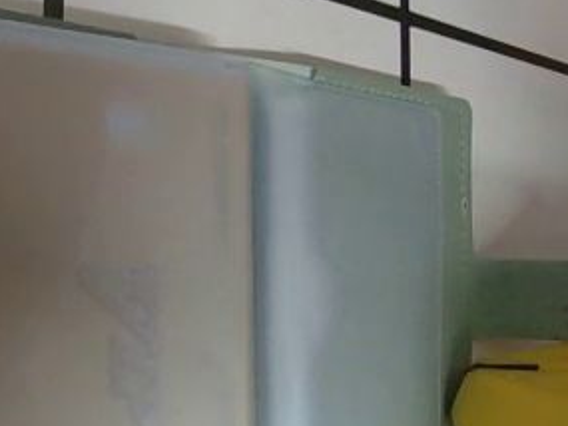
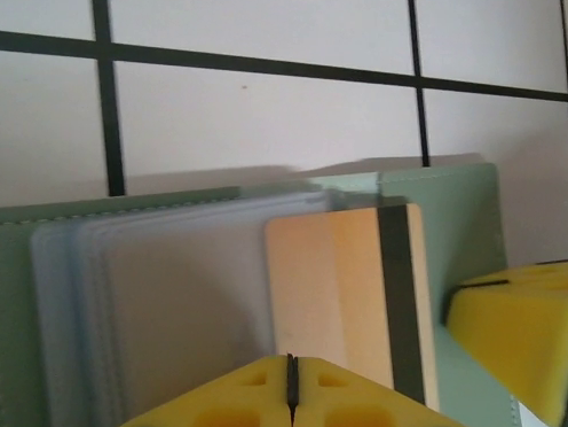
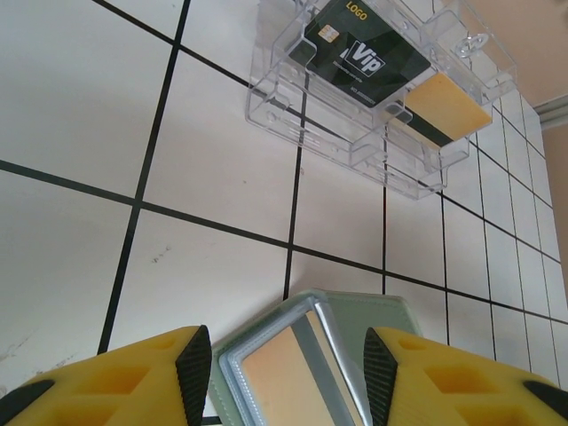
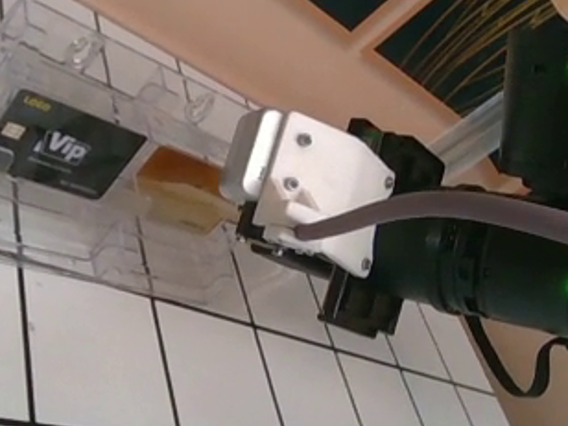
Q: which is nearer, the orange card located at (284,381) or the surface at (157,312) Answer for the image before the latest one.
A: surface at (157,312)
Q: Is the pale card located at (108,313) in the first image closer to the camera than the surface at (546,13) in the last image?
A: Yep
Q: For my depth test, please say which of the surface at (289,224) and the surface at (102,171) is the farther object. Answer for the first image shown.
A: surface at (289,224)
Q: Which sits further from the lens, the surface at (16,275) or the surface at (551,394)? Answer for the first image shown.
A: surface at (551,394)
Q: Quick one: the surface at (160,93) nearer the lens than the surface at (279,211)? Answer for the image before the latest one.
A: Yep
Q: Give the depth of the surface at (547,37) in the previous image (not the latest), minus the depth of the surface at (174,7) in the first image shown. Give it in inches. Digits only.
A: 15.8
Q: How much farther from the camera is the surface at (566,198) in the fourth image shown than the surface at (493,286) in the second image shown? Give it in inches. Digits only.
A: 6.7
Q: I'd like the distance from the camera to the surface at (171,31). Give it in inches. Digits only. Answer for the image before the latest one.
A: 8.1
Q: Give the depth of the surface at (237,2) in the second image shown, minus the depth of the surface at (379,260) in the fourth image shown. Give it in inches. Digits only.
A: -9.1
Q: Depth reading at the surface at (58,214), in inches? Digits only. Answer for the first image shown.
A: 5.0
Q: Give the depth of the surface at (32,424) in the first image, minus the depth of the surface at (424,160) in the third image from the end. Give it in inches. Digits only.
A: -1.2
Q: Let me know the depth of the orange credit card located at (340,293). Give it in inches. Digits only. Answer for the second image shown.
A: 4.6
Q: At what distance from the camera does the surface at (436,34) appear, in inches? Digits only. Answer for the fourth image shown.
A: 33.2
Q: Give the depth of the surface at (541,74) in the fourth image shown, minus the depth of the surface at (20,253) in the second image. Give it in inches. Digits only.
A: 8.4
